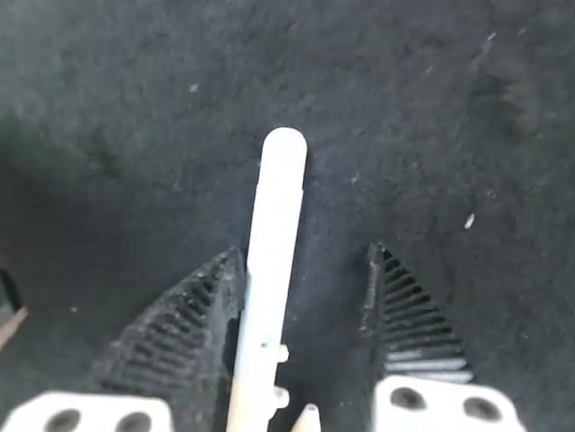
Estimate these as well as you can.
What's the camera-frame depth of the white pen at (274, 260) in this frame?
Approximately 0.118 metres.
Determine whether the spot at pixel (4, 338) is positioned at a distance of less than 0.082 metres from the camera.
No.
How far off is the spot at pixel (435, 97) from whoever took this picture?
0.118 metres, roughly.
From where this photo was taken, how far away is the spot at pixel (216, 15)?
Estimated at 0.109 metres.
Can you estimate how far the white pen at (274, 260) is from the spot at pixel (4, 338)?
Roughly 0.082 metres.
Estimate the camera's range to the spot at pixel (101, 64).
That's 0.110 metres.
